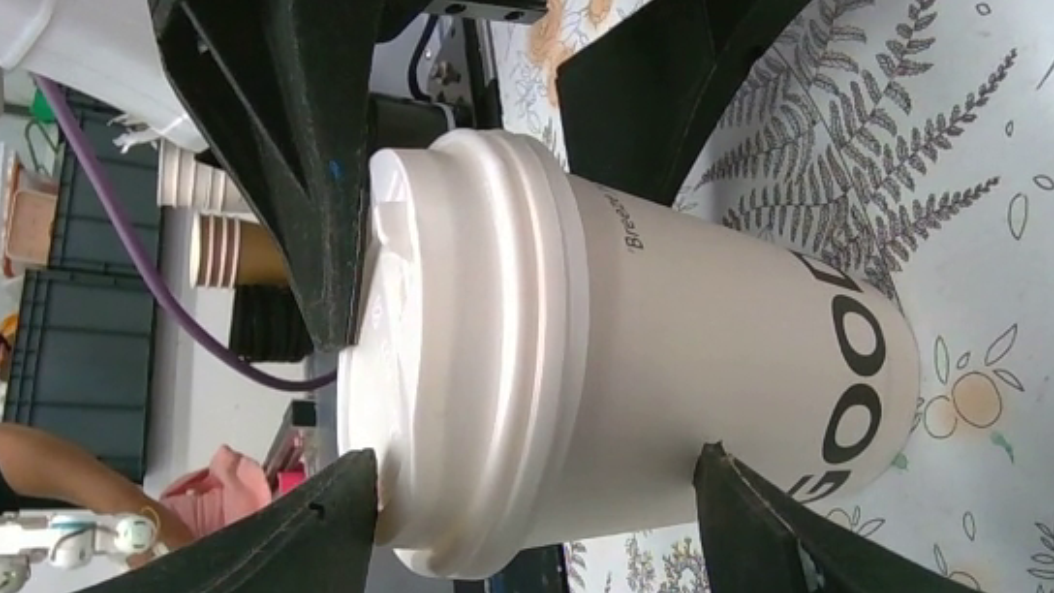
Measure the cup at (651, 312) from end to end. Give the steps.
Real size ~ 12.1 cm
Edge pixels: (337, 384), (834, 271)
Size in the image = sqrt((834 - 337)**2 + (384 - 271)**2) = 510 px
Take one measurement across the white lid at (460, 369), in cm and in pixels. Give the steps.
Real size ~ 8.2 cm
Edge pixels: (431, 575), (494, 132)
Size in the image = sqrt((494 - 431)**2 + (575 - 132)**2) = 447 px
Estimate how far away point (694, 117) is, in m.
0.200
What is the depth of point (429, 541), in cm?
13.6
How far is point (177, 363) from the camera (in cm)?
228.1
